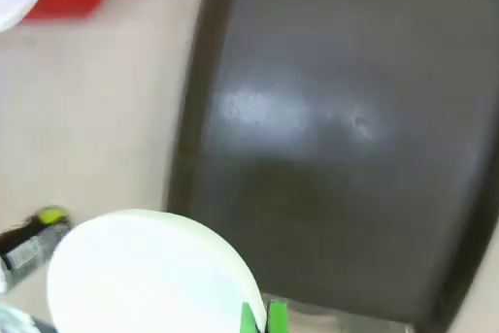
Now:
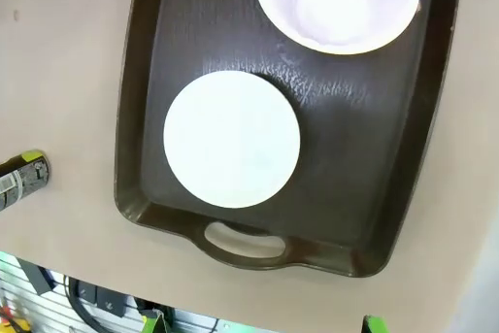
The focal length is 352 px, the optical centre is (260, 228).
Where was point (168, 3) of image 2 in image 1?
[227, 49]
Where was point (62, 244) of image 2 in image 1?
hidden
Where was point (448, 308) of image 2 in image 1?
out of view
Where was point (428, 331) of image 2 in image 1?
out of view
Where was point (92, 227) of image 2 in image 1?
hidden
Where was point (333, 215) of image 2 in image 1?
[397, 292]
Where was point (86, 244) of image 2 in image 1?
hidden
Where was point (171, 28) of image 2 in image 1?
[230, 81]
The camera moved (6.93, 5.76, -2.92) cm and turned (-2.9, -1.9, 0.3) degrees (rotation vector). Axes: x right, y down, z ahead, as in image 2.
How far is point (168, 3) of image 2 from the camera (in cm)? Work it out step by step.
In image 1: (227, 49)
Lens distortion: too large to triangulate
Depth by eye: about 28.4 cm
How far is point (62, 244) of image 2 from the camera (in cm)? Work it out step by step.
In image 1: hidden, so can't triangulate
Depth by eye: about 42.8 cm
